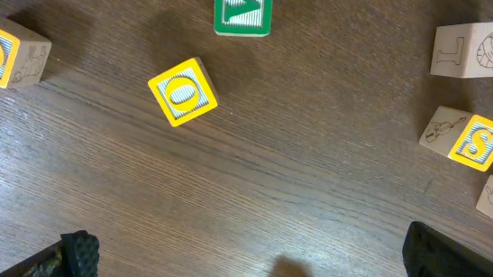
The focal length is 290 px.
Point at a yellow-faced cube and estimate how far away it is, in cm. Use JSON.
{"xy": [182, 87], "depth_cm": 16.5}
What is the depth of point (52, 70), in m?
0.19
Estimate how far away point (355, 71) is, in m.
0.20
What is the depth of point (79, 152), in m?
0.20
